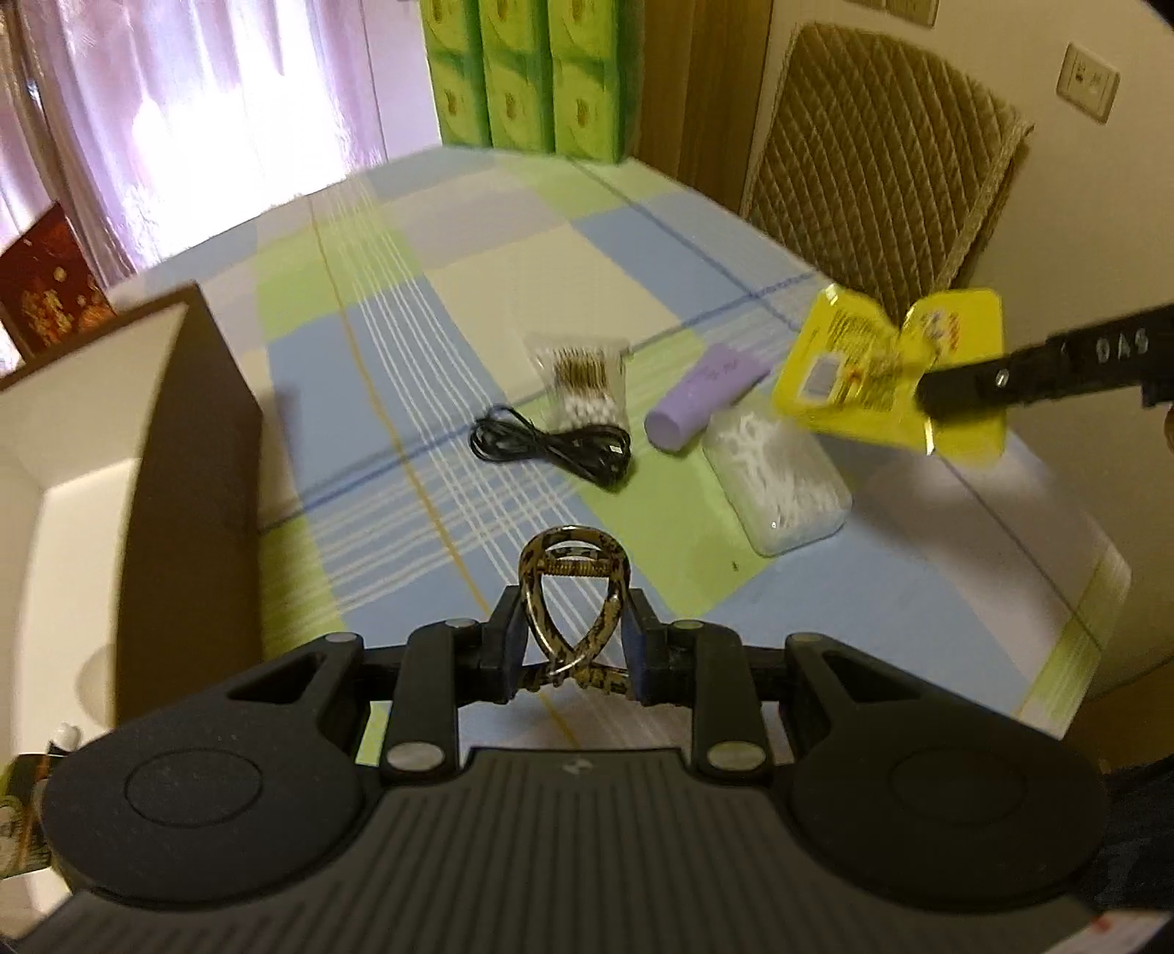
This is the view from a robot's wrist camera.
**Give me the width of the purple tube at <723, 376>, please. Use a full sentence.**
The estimated width of the purple tube at <723, 376> is 2.9 cm.

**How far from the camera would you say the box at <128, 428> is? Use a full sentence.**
The range from the camera to the box at <128, 428> is 29.8 cm.

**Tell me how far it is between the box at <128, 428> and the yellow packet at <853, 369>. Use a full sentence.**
In the real scene, the box at <128, 428> and the yellow packet at <853, 369> are separated by 45.4 cm, point to point.

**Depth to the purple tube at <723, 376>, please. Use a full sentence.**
The purple tube at <723, 376> has a depth from the camera of 34.3 cm.

